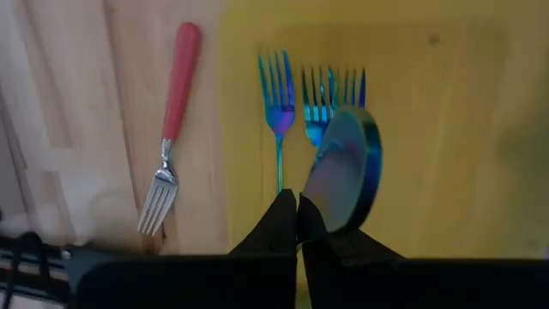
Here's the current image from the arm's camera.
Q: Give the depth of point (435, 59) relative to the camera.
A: About 7.8 in
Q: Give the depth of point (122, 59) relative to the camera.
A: About 9.6 in
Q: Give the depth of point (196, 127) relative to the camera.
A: About 9.9 in
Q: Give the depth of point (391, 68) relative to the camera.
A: About 8.1 in
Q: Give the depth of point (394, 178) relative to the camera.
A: About 9.1 in
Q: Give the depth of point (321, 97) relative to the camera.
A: About 8.6 in
